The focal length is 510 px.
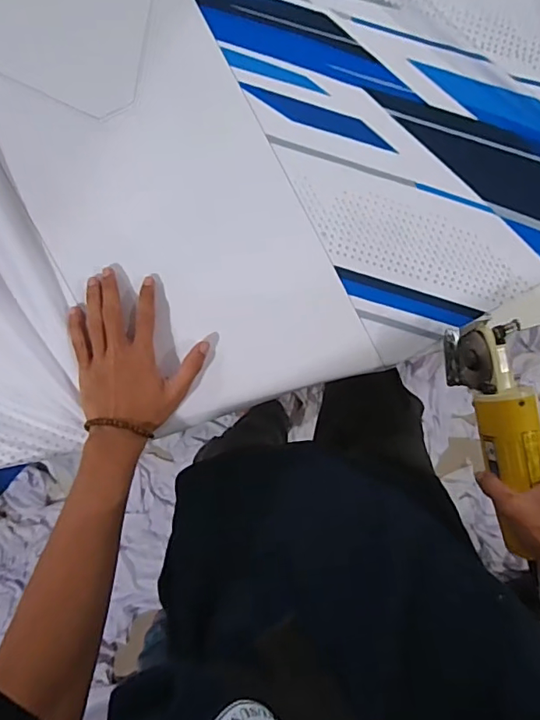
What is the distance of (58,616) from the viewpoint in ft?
1.397

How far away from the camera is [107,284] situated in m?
0.539

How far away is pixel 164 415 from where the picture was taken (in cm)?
55.1

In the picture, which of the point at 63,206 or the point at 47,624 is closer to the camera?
the point at 47,624

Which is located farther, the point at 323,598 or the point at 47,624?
the point at 47,624

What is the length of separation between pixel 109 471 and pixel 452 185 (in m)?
0.479

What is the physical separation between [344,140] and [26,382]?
17.17 inches

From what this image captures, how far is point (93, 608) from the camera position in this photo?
1.465ft

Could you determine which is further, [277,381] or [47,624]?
[277,381]

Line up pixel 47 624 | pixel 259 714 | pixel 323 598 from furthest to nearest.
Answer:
pixel 47 624 → pixel 323 598 → pixel 259 714

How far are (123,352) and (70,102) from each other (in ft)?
0.878

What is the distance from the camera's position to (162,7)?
52.2 centimetres

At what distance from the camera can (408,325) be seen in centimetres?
58.1

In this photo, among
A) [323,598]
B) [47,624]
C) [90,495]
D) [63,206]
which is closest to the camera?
[323,598]

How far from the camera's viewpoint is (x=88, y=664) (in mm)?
426

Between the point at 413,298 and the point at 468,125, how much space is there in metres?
0.211

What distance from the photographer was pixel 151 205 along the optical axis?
1.797 feet

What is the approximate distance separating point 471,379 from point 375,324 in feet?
0.395

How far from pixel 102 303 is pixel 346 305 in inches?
10.44

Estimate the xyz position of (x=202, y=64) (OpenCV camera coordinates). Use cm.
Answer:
(-7.2, -32.2, 53.1)

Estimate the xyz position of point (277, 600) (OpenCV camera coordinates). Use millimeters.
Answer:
(6, 164, 362)

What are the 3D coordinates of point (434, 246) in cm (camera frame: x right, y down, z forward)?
(19.3, -13.4, 57.5)

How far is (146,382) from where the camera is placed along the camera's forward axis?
532 millimetres
